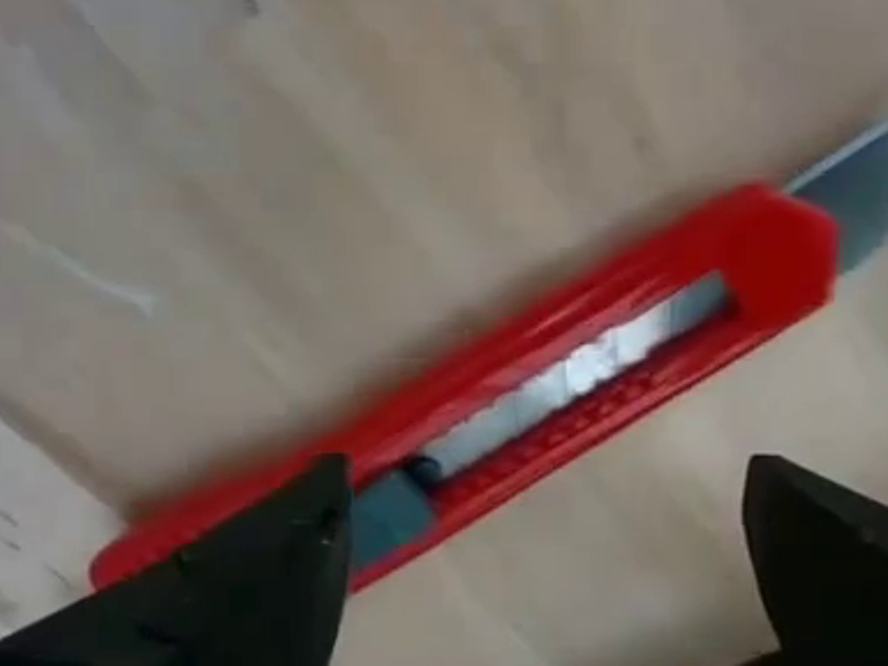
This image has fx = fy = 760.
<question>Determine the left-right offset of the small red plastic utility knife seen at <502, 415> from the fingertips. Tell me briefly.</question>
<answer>Maybe 0.4 in to the left.</answer>
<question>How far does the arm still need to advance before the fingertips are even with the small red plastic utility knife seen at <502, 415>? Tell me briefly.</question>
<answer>Roughly 1.2 in.</answer>
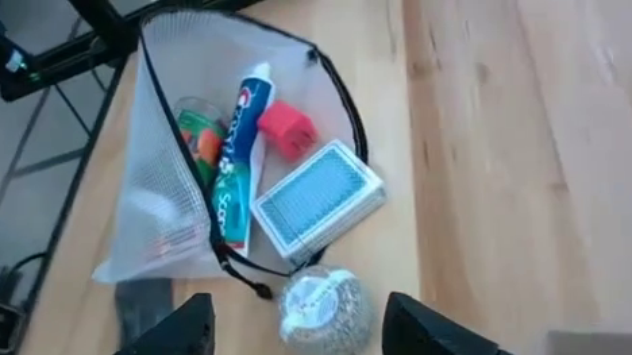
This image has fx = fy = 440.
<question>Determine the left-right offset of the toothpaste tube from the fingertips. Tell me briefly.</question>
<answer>Maybe 1.4 in to the left.</answer>
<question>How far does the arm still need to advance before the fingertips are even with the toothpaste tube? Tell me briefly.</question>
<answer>Roughly 11.6 in.</answer>
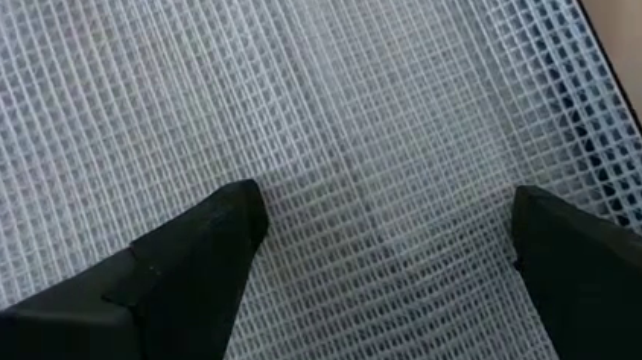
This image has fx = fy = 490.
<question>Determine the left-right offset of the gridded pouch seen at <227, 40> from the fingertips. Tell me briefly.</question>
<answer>Maybe 1.4 in to the left.</answer>
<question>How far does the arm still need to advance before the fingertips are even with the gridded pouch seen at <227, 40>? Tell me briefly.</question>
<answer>Roughly 0.6 in.</answer>
